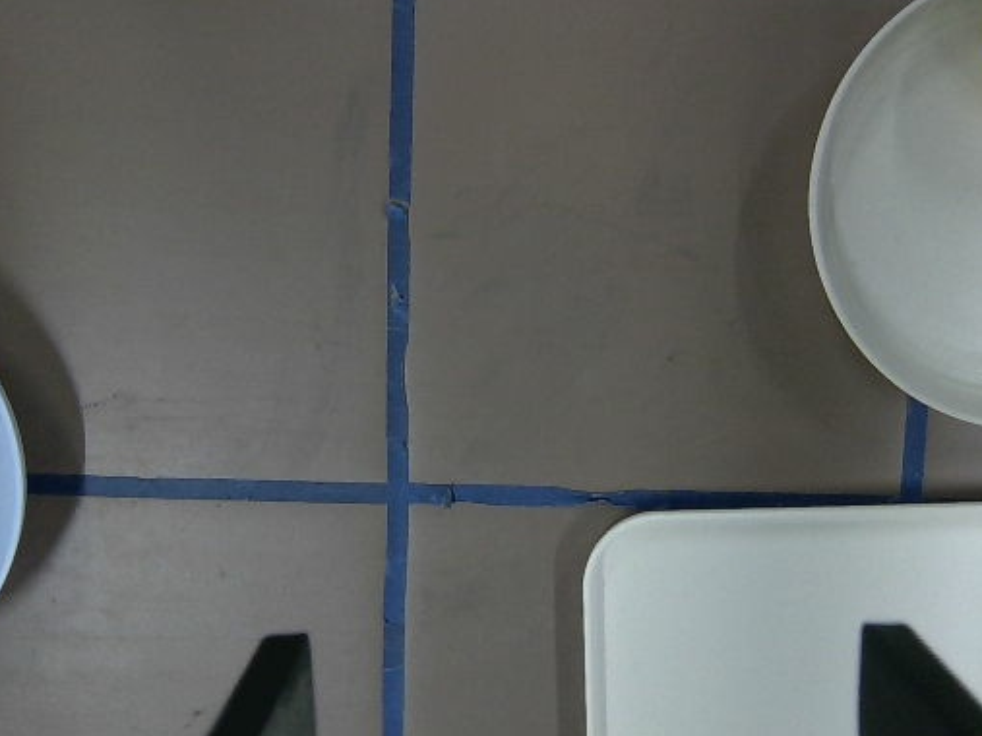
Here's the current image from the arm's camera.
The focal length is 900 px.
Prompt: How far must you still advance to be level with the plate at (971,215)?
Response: approx. 252 mm

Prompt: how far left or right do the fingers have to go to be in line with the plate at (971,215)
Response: 194 mm right

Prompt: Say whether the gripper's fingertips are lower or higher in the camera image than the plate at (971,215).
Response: lower

